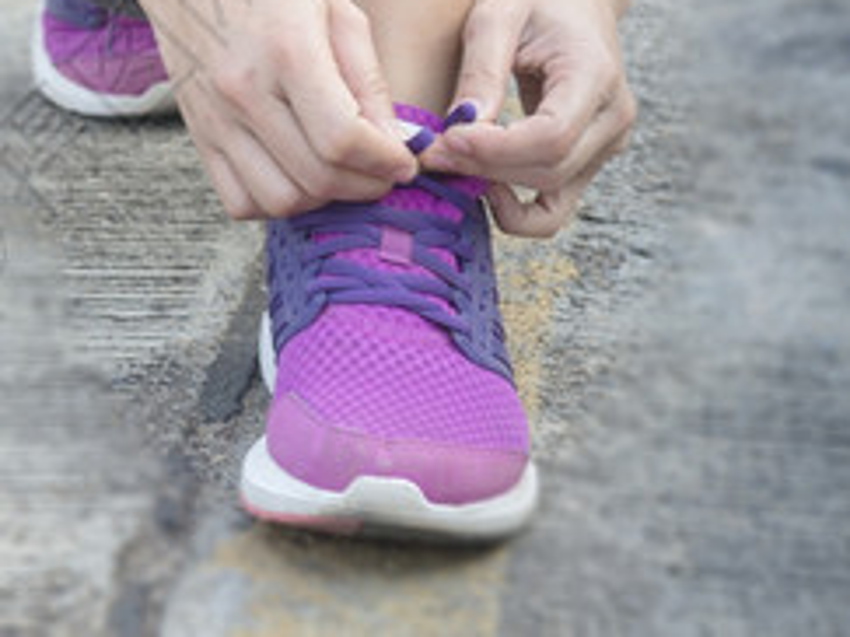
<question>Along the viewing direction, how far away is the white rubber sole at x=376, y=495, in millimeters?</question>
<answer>Its depth is about 881 mm.</answer>
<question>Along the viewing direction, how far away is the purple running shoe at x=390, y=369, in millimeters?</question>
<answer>Its depth is about 899 mm.</answer>
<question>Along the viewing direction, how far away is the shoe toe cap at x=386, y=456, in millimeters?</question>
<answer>Its depth is about 881 mm.</answer>
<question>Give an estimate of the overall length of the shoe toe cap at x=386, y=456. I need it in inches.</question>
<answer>It measures roughly 3.4 in.</answer>
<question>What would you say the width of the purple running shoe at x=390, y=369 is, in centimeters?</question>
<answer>About 8.5 cm.</answer>
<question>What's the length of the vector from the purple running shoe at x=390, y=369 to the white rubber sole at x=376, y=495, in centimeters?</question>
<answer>Looks like 4.5 cm.</answer>
